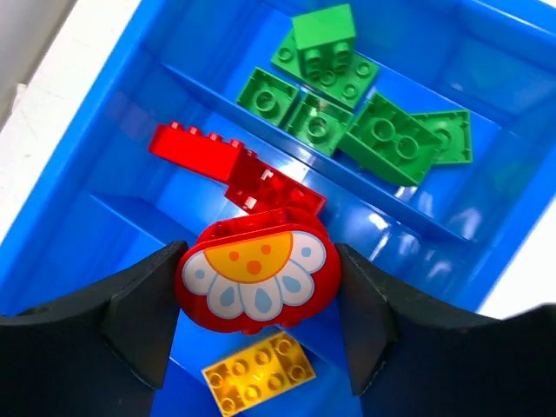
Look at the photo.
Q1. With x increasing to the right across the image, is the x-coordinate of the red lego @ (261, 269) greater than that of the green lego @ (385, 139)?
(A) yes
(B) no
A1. (B) no

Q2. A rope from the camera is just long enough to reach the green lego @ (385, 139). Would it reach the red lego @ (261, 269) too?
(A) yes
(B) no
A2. (A) yes

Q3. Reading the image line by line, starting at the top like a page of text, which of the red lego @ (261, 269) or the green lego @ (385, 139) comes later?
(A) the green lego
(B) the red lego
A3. (B) the red lego

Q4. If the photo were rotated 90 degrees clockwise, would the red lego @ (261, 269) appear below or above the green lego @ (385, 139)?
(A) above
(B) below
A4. (A) above

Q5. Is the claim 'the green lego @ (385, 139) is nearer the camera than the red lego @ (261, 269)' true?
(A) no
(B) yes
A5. (A) no

